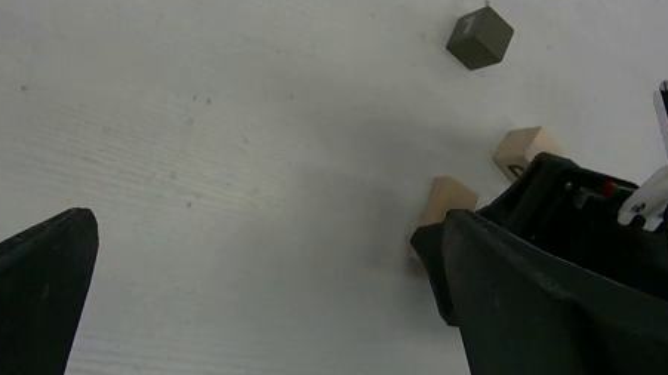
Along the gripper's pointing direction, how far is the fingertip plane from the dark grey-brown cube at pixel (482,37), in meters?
0.239
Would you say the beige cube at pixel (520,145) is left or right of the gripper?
right
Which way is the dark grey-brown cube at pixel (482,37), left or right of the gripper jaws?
right
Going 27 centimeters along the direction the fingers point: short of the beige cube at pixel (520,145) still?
nope
